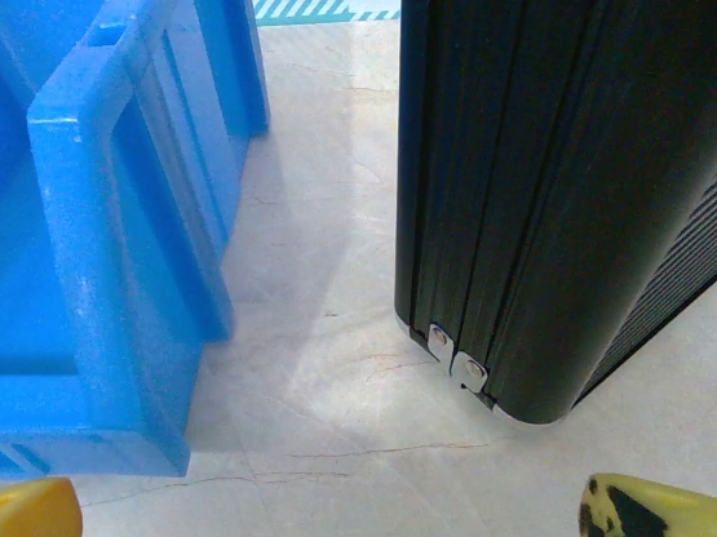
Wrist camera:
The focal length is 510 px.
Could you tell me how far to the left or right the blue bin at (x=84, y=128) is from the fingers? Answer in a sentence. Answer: Relative to the jaws, the side-to-side position of the blue bin at (x=84, y=128) is 1.8 inches to the left.
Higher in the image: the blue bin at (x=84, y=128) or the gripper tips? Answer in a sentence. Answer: The blue bin at (x=84, y=128) is higher in the image.
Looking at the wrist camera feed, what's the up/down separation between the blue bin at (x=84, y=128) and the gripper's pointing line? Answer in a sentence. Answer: The gripper's vertical error to the blue bin at (x=84, y=128), expressed in its own frame, is 2.4 inches up.
